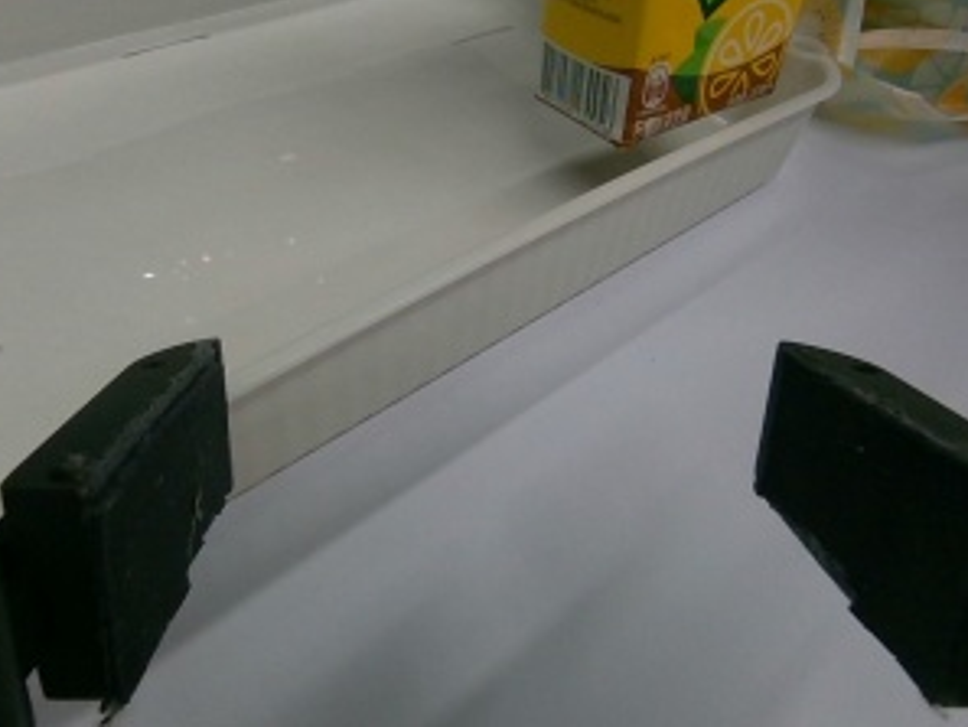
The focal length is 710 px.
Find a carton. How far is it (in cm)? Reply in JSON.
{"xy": [669, 24], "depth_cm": 18.5}
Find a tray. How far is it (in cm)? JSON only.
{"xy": [73, 210], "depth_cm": 21.0}
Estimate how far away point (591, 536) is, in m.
0.156
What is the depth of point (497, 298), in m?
0.173
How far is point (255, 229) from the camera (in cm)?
21.1
